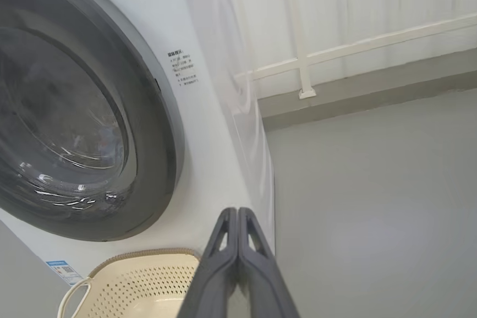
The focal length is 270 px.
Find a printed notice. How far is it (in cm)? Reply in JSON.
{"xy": [181, 61], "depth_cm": 35.1}
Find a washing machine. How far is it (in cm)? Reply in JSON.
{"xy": [66, 82], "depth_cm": 40.4}
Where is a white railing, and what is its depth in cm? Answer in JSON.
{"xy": [306, 58], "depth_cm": 103.9}
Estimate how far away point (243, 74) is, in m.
0.59
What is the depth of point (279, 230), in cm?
67.9
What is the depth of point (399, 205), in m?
0.63
